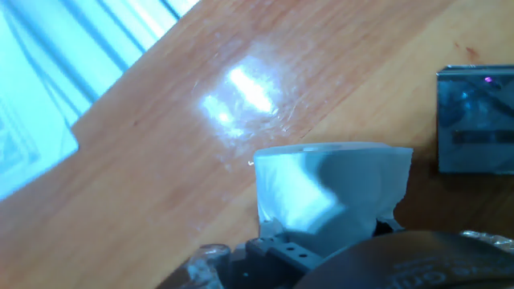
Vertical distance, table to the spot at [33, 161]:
0 mm
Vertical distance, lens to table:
366 mm
